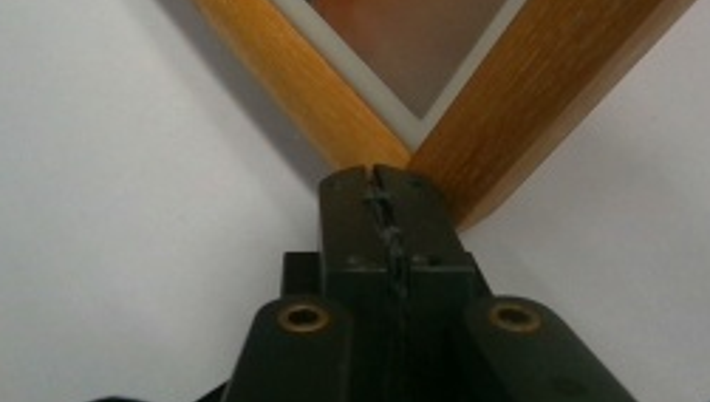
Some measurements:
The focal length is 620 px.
What's the range from the camera to the spot at pixel (428,363)?
About 7.5 centimetres.
I want the depth gap: how far behind the spot at pixel (343,196) is the spot at pixel (43,114)?
About 3.4 centimetres.
Quick sanity check: the spot at pixel (4,349) more than 30 centimetres out from the camera? True or false?
False.
Give me the depth of the spot at pixel (312,397).
About 5.8 centimetres.
Please tell me the depth of the spot at pixel (111,259) as seen from the camera.
About 11.1 centimetres.
What depth would a depth sensor at the camera report for the spot at pixel (29,346)?
About 10.3 centimetres.
In three-dimensional space, how far apart are the spot at pixel (343,196) and the spot at pixel (29,346)?
About 6.2 centimetres.
